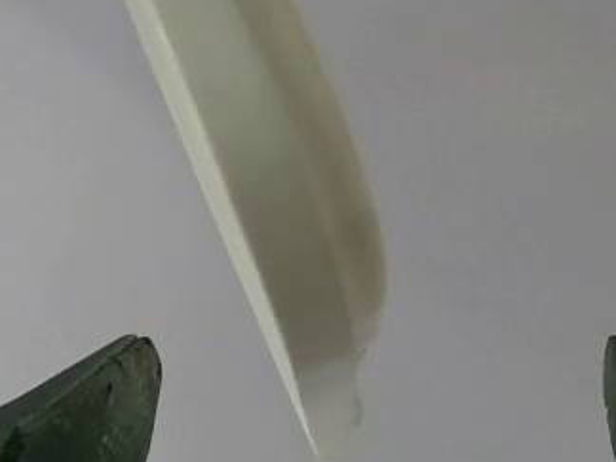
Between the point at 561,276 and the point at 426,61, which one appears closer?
the point at 561,276

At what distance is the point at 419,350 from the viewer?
2.098ft

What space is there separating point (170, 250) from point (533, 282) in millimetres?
286

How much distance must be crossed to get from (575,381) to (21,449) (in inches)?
22.84

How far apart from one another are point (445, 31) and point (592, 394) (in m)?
0.318

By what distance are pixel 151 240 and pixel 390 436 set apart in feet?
0.792

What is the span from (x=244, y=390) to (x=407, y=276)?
6.12 inches

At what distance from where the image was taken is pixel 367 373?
2.104 feet

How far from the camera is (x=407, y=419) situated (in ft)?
2.071

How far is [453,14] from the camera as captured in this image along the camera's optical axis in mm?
684

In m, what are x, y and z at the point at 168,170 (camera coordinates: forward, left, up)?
(0.663, 0.109, 0.048)

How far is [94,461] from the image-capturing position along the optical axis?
119mm

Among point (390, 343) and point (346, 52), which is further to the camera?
point (346, 52)

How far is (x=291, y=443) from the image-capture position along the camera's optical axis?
62.8 centimetres

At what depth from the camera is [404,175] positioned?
666mm

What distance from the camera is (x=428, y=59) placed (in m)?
0.680

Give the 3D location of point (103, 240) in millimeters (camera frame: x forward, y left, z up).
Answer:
(662, 159, -8)

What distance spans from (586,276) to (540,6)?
0.748 feet

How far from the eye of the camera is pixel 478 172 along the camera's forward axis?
65.8 cm

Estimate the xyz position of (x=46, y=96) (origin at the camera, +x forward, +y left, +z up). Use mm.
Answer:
(691, 211, 109)
